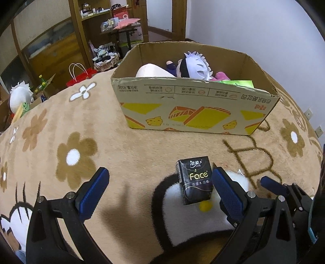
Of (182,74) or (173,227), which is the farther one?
(182,74)

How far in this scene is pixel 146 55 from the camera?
9.14 inches

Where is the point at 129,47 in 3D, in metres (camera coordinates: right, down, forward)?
(-0.313, -0.858, 1.034)

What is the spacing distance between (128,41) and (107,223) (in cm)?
134.7

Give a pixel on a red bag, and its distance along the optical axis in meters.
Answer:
(80, 78), 0.654 meters

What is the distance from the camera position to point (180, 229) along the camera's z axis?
0.439 feet

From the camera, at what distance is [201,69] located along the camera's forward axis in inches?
7.92

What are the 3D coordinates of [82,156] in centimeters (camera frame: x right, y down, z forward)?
(-14.4, 4.3, 19.5)

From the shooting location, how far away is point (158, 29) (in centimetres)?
167.7

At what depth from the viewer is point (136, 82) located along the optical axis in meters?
0.134

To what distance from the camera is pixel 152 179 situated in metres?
0.175

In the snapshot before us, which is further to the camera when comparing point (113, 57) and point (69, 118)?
point (113, 57)

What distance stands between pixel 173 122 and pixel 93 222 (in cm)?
20.7

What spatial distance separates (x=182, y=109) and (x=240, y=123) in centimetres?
10.6

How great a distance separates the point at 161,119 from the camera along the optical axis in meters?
0.195

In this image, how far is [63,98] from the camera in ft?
0.986

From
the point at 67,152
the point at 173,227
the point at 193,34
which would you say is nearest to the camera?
the point at 173,227

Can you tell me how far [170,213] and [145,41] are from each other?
2.032 m

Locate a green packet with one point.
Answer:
(237, 83)
